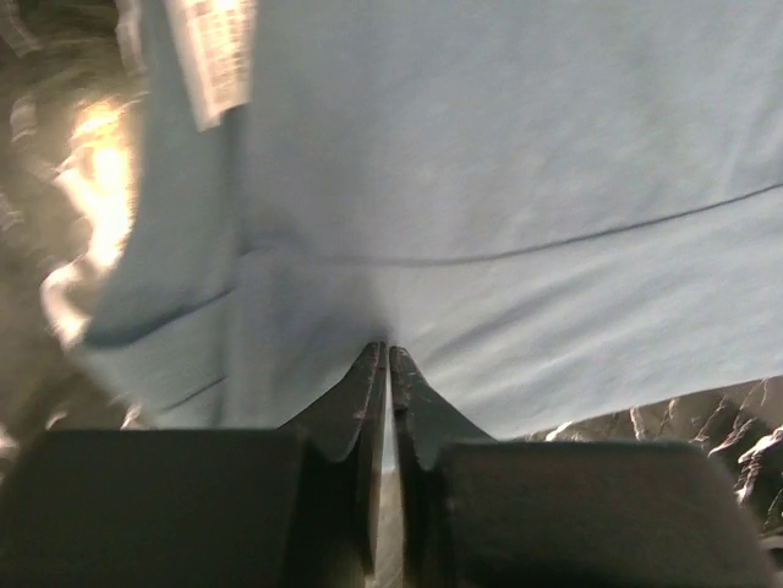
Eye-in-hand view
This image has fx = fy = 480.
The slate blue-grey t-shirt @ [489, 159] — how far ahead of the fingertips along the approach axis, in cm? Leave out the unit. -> 4.4
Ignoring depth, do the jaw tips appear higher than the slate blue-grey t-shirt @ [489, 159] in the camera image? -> no
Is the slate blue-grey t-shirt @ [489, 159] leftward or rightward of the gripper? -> right
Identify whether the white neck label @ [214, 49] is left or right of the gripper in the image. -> left
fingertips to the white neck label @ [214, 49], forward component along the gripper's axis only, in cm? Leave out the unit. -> 3.5
